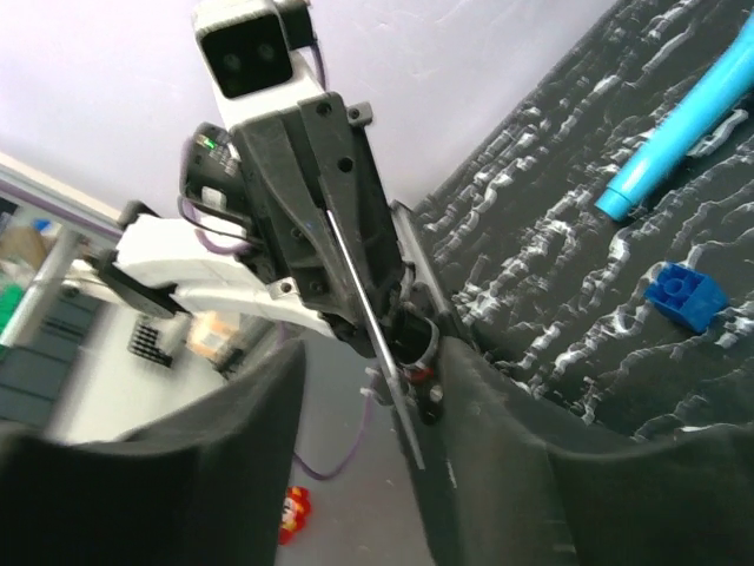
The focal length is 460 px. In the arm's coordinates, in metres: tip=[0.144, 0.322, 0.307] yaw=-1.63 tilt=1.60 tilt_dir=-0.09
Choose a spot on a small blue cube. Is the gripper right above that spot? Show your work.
Small blue cube: at (687, 295)
Where the gripper would land: (712, 528)
Error right in the picture: about 0.060 m, ignoring height (the point only appears left of the landing spot because of the viewpoint)
Error up in the picture: about 0.135 m
Picture right, in the arm's axes = (cos(yaw), sin(yaw)) = (cos(-1.63), sin(-1.63)) = (-0.059, -0.998)
Picture up, in the arm's axes = (-sin(yaw), cos(yaw)) = (0.998, -0.059)
Move = error right * picture right + error up * picture up = 0.060 * (-0.059, -0.998) + 0.135 * (0.998, -0.059) = (0.131, -0.068) m
New position = tip + move = (0.144, 0.322) + (0.131, -0.068) = (0.275, 0.254) m
Length of the move = sqrt(0.131^2 + (-0.068)^2) = 0.148 m
Lined up (within 0.02 m)? 0.148 >= 0.02, so no
